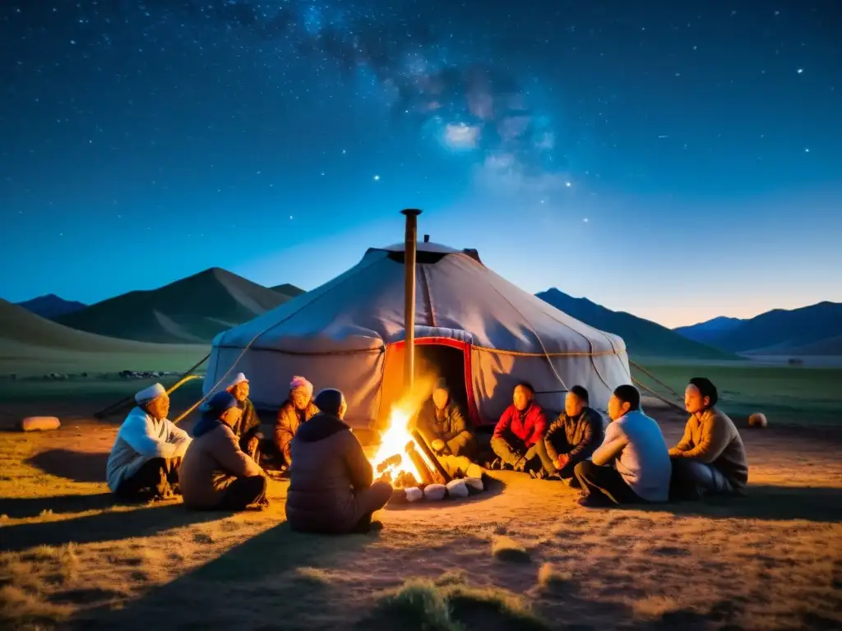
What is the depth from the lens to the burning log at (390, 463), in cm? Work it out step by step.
Edges: (376, 469), (401, 457)
Actual size parallel to the image plane ~ 25.8 cm
Size in the image = sqrt((401 - 376)**2 + (469 - 457)**2) = 28 px
Focal length ~ 650 px
Distance from the camera = focal length * actual size / size in the image = 650 * 25.8 / 28 = 598.9 cm
